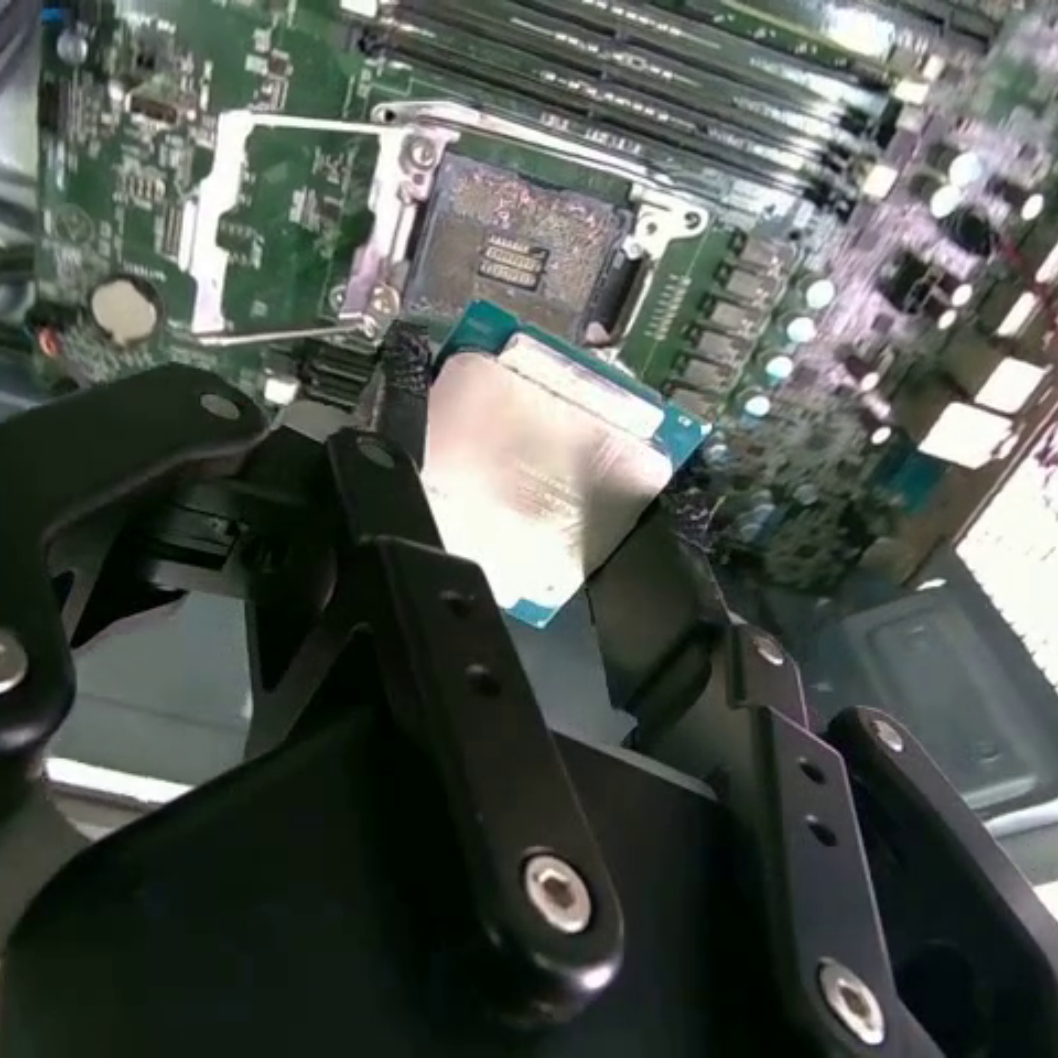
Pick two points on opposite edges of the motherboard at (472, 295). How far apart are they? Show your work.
True span ≈ 31.2 cm
Endpoints: (38, 295), (1054, 295)
Apparent span = 1054 − 38 = 1016 px
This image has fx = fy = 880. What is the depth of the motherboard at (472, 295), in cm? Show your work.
Depth = focal length × true span / apparent span = 880 × 31.2 / 1016 = 27.0 cm
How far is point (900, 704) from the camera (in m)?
0.256
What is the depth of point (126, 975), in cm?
5.1
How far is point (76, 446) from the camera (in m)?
0.086
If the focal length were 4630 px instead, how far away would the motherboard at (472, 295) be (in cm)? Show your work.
Depth = focal length × true span / apparent span = 4630 × 31.2 / 1016 = 142.2 cm
